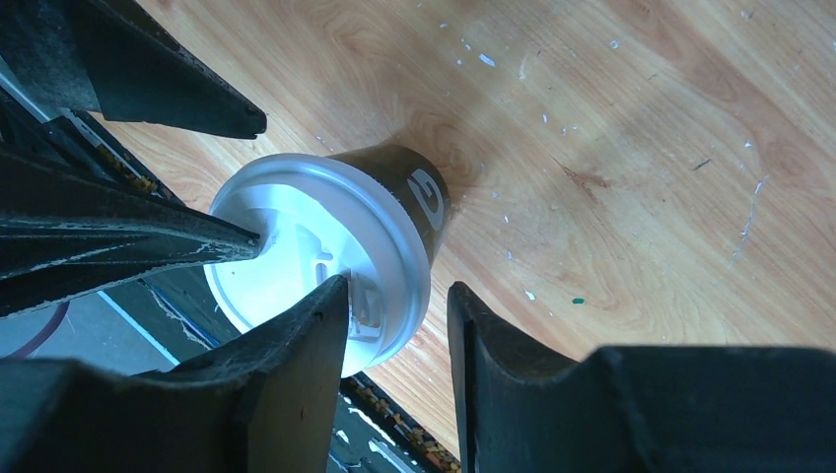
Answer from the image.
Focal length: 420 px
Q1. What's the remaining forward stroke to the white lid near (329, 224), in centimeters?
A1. About 0.8 centimeters.

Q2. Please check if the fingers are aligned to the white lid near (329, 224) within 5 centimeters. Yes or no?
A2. yes

